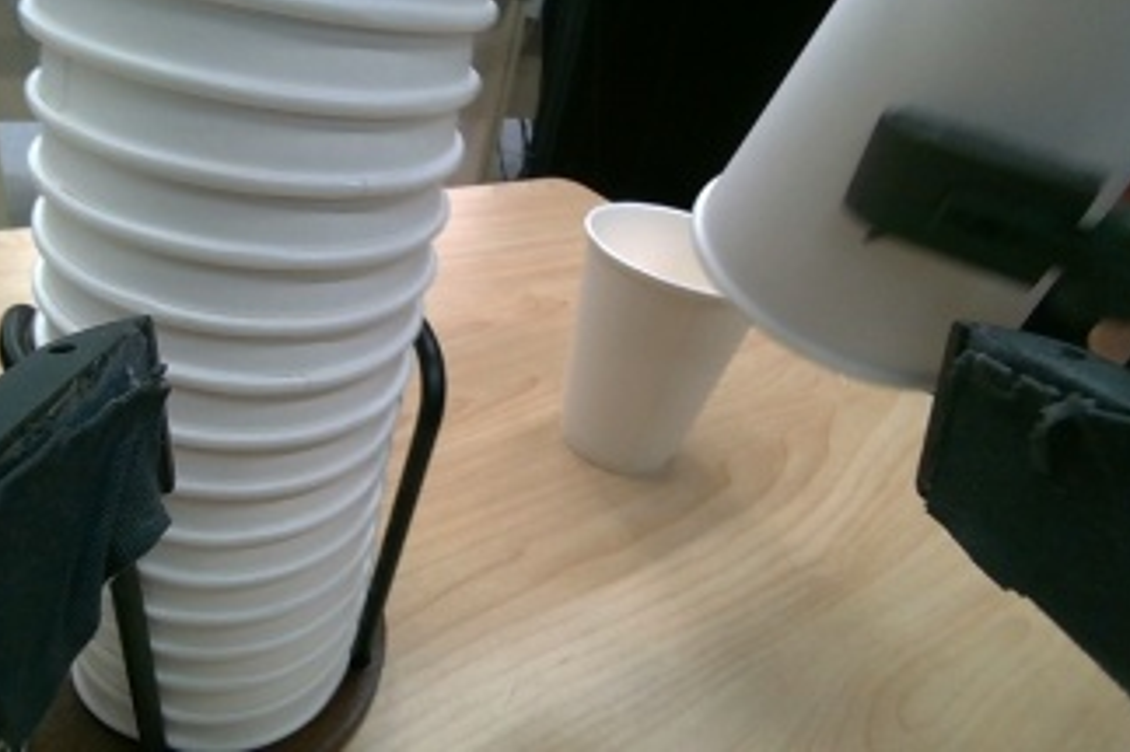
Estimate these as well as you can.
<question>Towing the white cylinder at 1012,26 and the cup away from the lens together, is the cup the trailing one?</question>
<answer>no</answer>
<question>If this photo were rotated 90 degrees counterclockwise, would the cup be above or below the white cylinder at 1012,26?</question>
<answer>below</answer>
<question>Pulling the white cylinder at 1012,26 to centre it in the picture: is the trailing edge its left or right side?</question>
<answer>right</answer>
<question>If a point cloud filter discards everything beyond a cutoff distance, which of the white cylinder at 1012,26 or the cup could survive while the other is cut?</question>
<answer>the white cylinder</answer>
